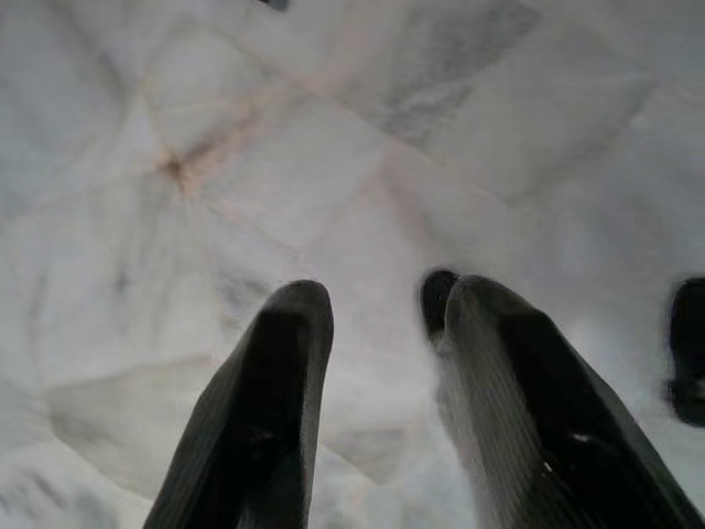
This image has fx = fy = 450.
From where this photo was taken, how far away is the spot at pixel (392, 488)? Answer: 69.1 centimetres.
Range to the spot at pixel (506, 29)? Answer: 63.8 centimetres.
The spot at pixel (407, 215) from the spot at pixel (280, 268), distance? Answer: 21.4 centimetres.
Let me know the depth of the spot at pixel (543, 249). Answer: 63.4 centimetres.
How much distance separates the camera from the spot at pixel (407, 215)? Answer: 66.9 centimetres.
